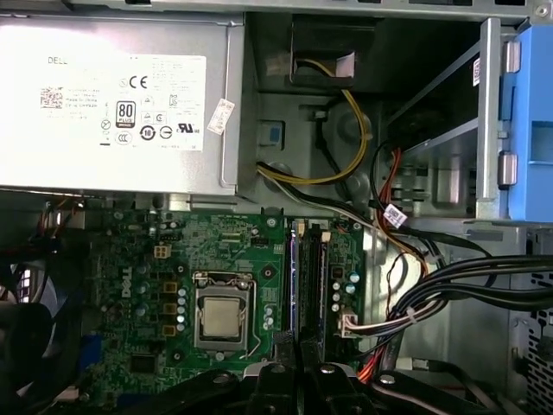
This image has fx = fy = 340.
[request] Which is nearer to the camera, would you say: the spot at (402, 354) or the spot at (195, 394)?
[reply] The spot at (195, 394) is closer to the camera.
[request] For this image, determine the depth of the spot at (225, 256).
[reply] Estimated at 292mm.
[request] how far away is the spot at (34, 352) from the camera in this shot
[reply] Depth: 199mm.
[request] How far does the spot at (381, 213) lie from the point of view of this shot?
[reply] Close to 263mm.
[request] In this picture, how far from the camera is the spot at (76, 151)?
[reply] About 153mm from the camera.
[request] depth of the spot at (29, 213)
[reply] Somewhere near 224mm.
